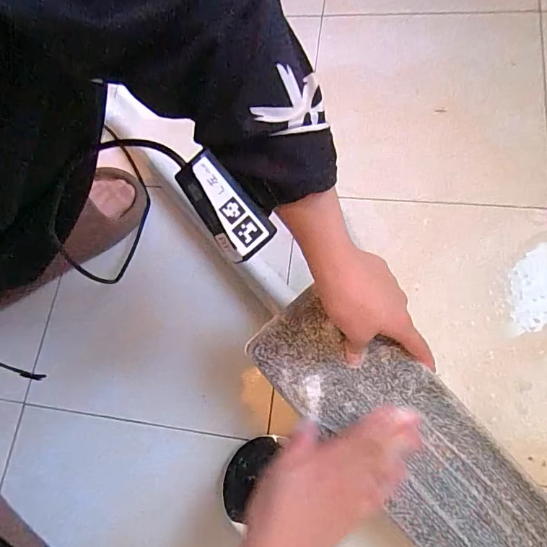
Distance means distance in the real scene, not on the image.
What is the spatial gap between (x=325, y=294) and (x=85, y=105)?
0.663ft

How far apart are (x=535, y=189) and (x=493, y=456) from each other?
33.1 cm

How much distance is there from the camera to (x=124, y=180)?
56.8 centimetres

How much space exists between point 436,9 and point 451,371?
0.567 m

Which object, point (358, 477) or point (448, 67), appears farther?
point (448, 67)

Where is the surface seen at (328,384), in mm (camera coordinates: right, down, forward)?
(51, 102, 377)

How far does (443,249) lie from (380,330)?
22.7 cm

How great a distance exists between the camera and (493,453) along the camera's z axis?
1.232ft

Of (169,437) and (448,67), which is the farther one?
(448,67)

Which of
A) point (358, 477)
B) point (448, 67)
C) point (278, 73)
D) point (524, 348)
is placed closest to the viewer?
point (278, 73)

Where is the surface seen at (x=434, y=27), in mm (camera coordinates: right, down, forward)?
(255, -389, 650)

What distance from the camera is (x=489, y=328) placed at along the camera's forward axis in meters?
0.477

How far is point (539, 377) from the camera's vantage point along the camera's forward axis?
45.6 cm

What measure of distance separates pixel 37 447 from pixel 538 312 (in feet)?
2.009

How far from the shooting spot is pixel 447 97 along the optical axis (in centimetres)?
59.2

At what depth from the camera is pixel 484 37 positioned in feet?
2.080

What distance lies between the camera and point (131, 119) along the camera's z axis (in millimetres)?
611

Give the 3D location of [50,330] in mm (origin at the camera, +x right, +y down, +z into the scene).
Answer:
(-295, 76, 544)

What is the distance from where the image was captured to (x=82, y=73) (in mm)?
225

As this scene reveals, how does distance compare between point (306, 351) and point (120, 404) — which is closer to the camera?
point (306, 351)

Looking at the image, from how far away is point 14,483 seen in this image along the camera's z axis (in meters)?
0.488

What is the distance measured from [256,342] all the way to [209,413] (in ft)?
0.495

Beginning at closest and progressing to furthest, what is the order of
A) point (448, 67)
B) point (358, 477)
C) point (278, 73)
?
point (278, 73), point (358, 477), point (448, 67)
